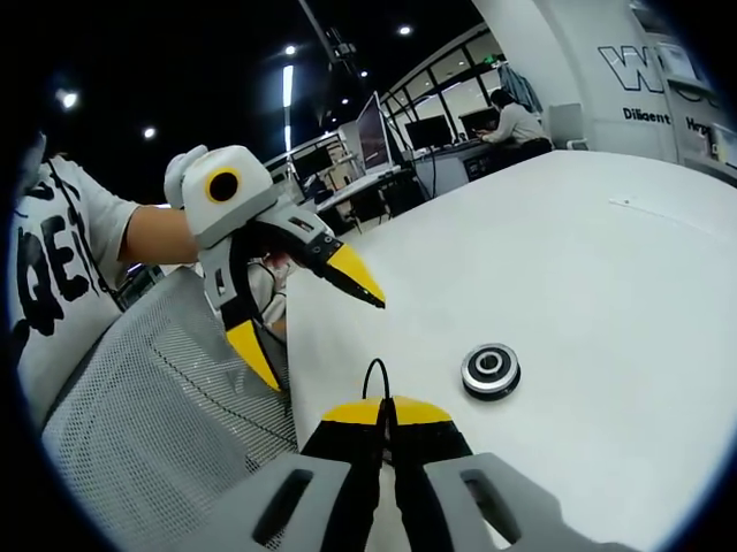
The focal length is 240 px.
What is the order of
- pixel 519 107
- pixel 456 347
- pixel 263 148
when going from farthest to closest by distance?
pixel 263 148, pixel 519 107, pixel 456 347

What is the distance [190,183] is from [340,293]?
284 mm

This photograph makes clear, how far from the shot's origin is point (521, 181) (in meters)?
0.524

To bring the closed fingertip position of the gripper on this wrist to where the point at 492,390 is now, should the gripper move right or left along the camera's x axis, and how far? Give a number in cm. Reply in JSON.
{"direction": "right", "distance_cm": 7.1}

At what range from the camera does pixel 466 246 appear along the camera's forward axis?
13.78 inches

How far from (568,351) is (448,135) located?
2736mm

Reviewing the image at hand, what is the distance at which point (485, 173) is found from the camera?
182.3 centimetres

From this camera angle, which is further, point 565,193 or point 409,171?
point 409,171

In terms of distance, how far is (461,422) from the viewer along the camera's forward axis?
5.59 inches

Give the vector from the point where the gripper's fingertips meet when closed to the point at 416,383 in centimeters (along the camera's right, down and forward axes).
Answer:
(2.7, 2.1, 6.3)

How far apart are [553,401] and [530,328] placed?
75 mm

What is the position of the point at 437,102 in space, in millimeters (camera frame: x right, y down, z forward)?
(961, -3000, 3172)

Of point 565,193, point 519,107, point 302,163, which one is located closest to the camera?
point 565,193

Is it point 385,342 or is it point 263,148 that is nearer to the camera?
point 385,342

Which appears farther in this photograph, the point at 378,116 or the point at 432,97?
the point at 432,97

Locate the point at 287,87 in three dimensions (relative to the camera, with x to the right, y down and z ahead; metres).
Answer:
(-1.118, -2.377, 2.104)

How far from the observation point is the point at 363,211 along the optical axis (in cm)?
349.1

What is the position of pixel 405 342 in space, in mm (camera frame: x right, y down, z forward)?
(26, 59, 235)

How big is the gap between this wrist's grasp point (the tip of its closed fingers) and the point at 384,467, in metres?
0.065

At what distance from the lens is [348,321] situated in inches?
12.15

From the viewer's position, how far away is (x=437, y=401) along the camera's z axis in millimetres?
165

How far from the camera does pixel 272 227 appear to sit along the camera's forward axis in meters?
0.176

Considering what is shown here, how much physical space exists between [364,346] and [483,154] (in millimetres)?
2086

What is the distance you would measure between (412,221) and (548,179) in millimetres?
374

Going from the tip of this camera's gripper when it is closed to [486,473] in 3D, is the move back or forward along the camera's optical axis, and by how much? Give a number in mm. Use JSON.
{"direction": "back", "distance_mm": 80}

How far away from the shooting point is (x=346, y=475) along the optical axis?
4.7cm

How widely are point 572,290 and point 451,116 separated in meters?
4.091
